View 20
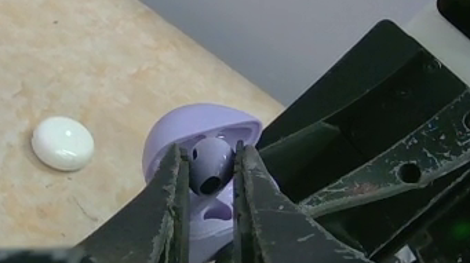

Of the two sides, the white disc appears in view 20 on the left.
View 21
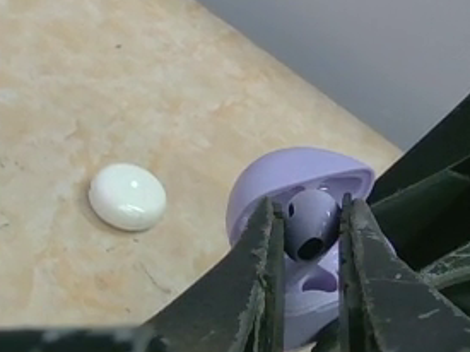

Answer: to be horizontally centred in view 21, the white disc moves right.
